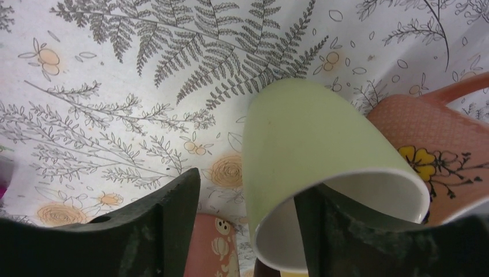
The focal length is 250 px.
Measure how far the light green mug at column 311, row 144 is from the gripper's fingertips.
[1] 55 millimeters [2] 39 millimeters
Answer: [1] 55 millimeters
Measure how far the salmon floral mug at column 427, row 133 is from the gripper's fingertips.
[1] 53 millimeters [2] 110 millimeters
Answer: [2] 110 millimeters
